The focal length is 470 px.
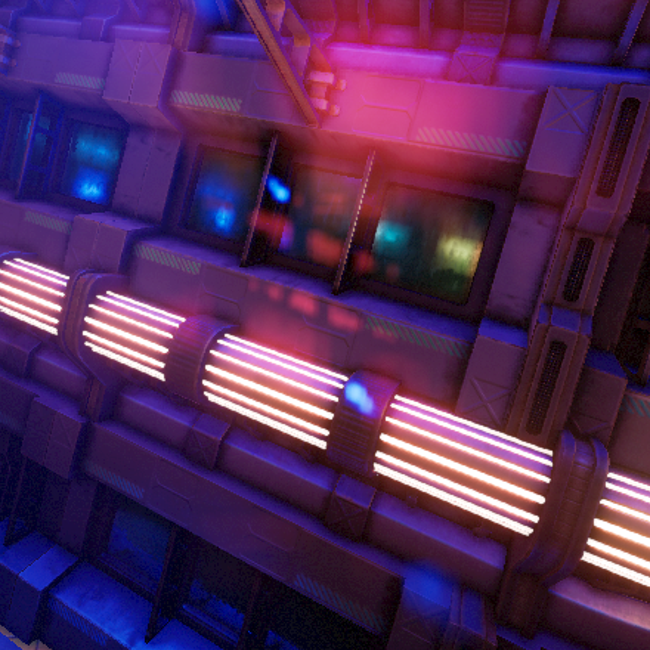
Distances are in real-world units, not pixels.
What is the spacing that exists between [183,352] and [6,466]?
4.48m

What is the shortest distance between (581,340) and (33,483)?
7508mm

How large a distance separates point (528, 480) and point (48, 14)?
28.3 feet

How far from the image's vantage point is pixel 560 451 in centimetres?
375

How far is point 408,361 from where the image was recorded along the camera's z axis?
4666mm

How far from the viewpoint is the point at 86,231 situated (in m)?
5.76

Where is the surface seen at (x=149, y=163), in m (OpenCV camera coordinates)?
(-2.33, -2.18, 6.05)

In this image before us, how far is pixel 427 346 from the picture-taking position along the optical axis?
15.1 ft

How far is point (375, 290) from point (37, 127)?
540 cm

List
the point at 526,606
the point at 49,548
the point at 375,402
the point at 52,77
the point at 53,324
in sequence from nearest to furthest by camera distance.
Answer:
1. the point at 375,402
2. the point at 526,606
3. the point at 53,324
4. the point at 52,77
5. the point at 49,548

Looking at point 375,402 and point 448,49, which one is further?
point 448,49

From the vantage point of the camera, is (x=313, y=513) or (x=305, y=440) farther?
(x=313, y=513)

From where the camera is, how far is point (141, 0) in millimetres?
5875

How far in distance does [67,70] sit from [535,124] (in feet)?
19.2

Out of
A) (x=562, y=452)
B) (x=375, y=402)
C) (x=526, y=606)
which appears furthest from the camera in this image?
(x=526, y=606)

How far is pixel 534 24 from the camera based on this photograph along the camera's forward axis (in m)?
4.40

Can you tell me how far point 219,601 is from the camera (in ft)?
20.9

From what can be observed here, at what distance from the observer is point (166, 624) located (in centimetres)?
631

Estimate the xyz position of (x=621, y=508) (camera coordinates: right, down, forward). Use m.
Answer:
(2.16, 1.32, 3.67)

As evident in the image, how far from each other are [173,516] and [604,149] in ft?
18.8

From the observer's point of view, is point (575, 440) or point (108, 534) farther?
point (108, 534)

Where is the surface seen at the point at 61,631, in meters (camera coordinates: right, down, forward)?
(-3.37, 3.85, 6.36)

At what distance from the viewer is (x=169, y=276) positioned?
5543 mm
